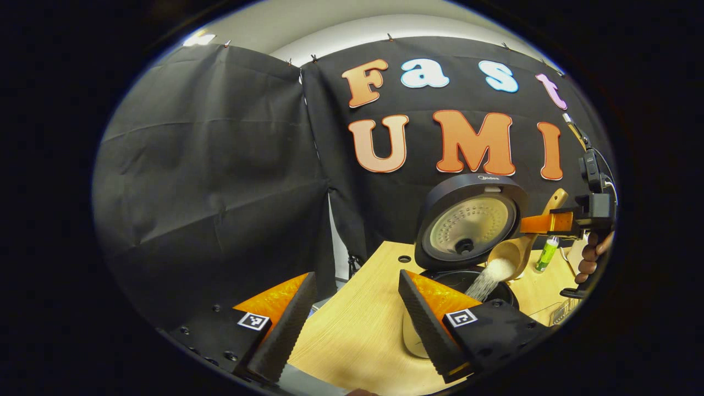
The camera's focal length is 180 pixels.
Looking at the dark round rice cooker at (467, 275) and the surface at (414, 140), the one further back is the surface at (414, 140).
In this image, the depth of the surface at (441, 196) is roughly 9.5 in.
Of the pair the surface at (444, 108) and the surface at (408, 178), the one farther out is the surface at (408, 178).
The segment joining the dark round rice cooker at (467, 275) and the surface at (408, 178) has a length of 23.9 in.
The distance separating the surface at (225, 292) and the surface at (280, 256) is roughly 13.3 in.
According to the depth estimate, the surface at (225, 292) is 18.3 in from the camera.
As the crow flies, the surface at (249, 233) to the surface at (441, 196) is 26.3 in.
